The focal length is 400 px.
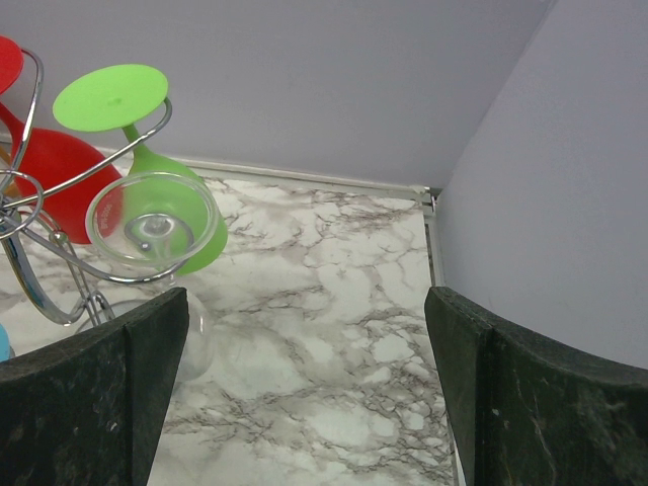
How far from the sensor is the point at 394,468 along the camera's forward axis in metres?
0.480

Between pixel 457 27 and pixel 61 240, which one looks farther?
pixel 457 27

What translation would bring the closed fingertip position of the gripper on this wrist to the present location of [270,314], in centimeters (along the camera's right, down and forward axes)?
(-7.1, 7.9, 41.2)

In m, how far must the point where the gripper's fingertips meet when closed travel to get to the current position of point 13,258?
0.213

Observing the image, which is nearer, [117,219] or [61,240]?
[117,219]

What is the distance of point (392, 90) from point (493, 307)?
1.090ft

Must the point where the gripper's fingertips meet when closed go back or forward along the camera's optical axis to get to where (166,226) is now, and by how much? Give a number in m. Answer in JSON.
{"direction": "forward", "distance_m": 0.079}

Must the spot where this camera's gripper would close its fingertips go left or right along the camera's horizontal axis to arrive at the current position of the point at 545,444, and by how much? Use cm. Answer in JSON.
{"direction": "right", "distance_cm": 4.7}

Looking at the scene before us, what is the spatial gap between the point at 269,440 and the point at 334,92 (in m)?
0.473

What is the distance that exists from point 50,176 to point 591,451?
0.385m

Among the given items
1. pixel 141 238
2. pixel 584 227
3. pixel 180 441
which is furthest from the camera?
pixel 180 441

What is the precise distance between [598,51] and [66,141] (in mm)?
498

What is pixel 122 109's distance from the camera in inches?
10.25

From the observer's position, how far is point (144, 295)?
21.56 inches

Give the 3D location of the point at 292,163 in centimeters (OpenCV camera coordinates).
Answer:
(-5.9, -14.2, 69.7)

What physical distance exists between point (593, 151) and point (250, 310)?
1.457ft

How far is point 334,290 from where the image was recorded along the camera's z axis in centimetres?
59.5

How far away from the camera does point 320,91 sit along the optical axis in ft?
1.883

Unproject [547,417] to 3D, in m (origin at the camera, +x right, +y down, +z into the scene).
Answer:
(0.040, 0.031, 0.071)

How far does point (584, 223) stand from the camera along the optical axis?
0.381m

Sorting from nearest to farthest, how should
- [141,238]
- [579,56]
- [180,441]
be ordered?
[141,238] → [579,56] → [180,441]

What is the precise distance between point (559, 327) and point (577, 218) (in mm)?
112

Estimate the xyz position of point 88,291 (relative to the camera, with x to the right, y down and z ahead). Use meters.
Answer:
(-0.222, 0.043, 0.370)

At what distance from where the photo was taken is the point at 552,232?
1.405 feet

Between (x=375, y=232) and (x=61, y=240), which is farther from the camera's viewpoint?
(x=375, y=232)

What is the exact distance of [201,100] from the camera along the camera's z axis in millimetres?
592

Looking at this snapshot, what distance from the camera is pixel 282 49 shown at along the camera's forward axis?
520mm
